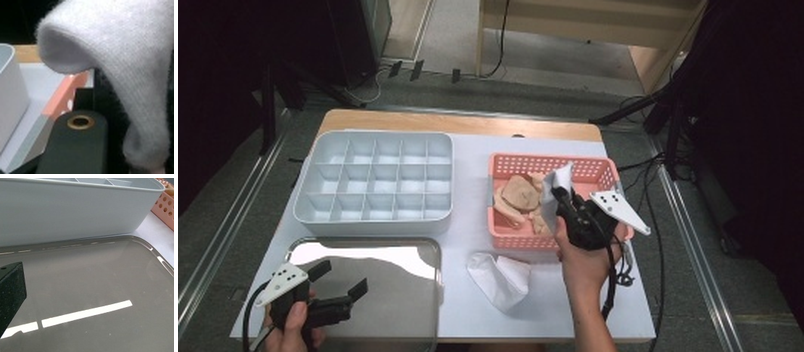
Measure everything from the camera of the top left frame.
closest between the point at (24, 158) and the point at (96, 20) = the point at (96, 20)
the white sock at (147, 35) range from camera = 3.1 in
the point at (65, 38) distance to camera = 3.3 in
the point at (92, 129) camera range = 2.8 in
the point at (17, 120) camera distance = 15.7 in
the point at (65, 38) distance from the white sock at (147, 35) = 0.8 in
